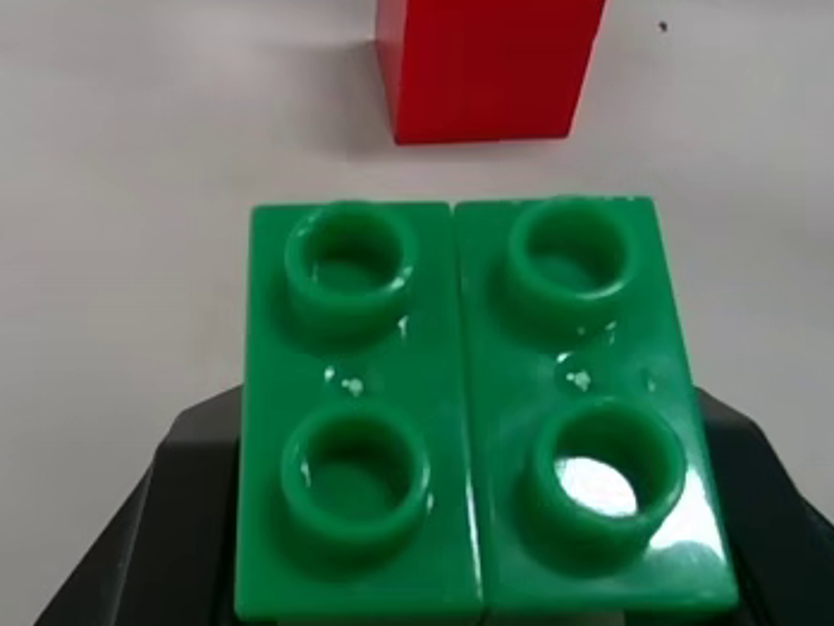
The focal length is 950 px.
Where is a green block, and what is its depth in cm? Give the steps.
Pixel: (359, 555)
Edge pixels: (243, 442), (467, 437)
Apparent span = sqrt((467 - 243)**2 + (442 - 437)**2) = 224 px
True span ~ 1.6 cm
Depth = focal length * true span / apparent span = 950 * 1.6 / 224 = 6.8 cm
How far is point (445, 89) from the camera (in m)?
0.147
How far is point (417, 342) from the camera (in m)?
0.072
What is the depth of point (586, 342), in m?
0.072
